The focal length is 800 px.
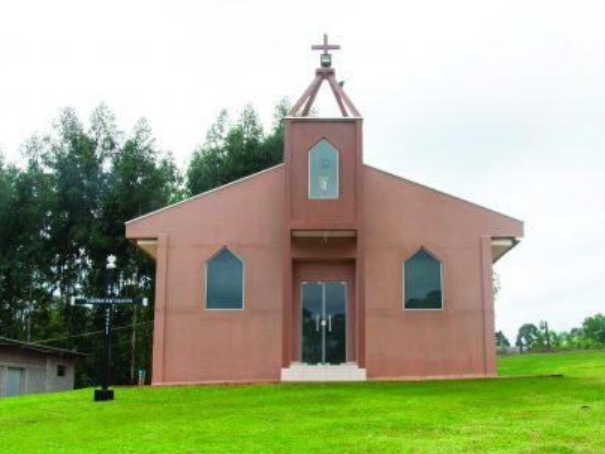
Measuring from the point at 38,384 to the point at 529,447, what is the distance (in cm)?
2610

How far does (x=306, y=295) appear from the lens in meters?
20.6

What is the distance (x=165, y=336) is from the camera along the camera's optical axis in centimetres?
1998

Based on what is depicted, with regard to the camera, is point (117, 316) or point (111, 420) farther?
point (117, 316)

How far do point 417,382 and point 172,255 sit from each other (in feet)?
23.1

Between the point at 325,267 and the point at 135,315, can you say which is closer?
the point at 325,267

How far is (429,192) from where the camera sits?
2097 centimetres

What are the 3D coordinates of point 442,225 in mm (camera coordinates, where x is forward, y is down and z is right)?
(20845, -40, 3661)

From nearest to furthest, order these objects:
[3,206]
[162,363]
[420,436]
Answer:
1. [420,436]
2. [162,363]
3. [3,206]

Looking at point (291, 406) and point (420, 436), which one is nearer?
point (420, 436)

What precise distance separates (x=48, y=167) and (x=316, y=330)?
60.3 feet

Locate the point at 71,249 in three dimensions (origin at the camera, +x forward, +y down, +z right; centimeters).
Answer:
(3397, 95, -973)

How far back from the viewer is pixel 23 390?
30234 mm

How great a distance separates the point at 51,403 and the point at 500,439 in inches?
352

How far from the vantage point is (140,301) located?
16.3 m

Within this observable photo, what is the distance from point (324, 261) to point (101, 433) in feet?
33.9

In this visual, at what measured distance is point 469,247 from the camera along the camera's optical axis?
2071 centimetres

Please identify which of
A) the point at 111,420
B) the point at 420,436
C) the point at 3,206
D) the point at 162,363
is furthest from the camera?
the point at 3,206

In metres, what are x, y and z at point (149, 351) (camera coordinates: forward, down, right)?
(36.39, 5.63, -6.94)

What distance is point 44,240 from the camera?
110 ft

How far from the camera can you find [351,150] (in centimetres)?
2048

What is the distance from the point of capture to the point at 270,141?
34.8 m

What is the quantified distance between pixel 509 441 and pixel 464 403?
3488 millimetres
